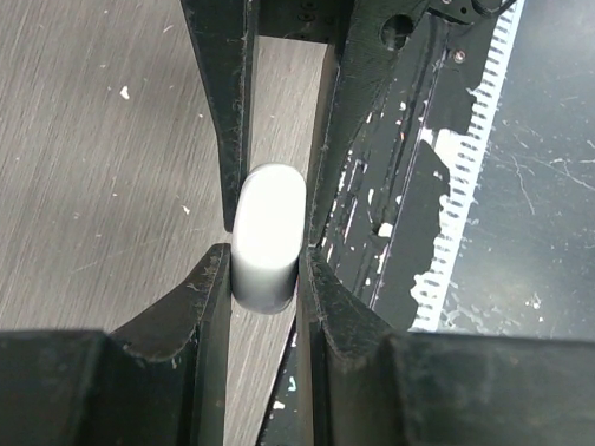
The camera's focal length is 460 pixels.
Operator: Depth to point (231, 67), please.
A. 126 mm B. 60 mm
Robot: A
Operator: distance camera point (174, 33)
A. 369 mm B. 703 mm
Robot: A
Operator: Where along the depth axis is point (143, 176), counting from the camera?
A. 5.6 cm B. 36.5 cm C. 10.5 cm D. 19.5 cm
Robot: B
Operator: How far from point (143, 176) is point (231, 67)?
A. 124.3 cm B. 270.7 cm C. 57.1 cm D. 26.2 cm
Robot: D
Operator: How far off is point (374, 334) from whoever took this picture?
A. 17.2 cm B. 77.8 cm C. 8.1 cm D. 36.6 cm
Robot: C
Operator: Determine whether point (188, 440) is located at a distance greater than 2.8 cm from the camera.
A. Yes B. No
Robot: A
